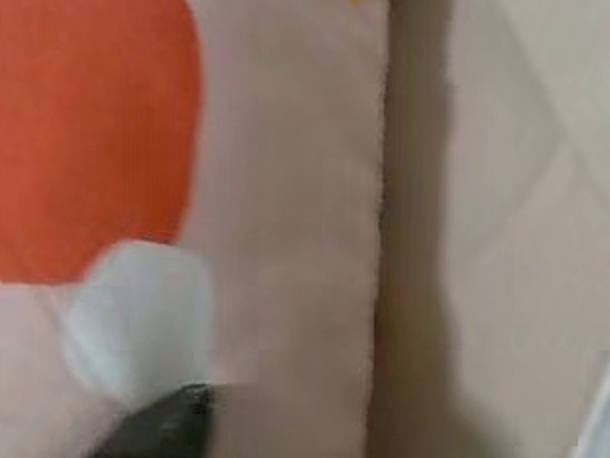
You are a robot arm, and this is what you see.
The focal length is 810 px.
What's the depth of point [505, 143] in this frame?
0.177 metres.
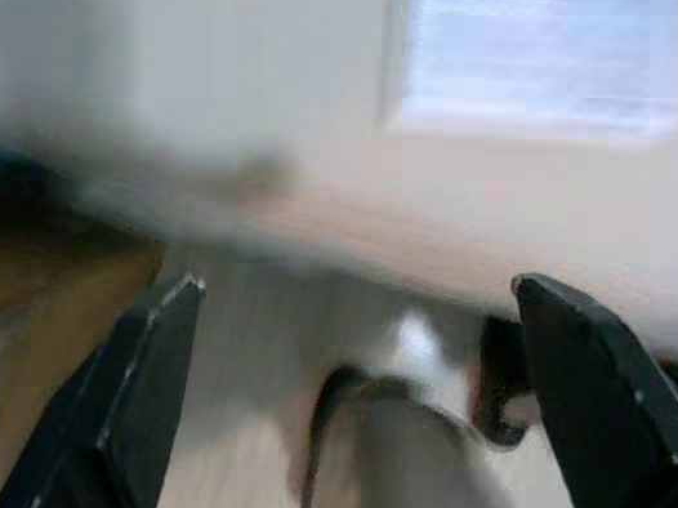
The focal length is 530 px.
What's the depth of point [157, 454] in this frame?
0.082 metres.
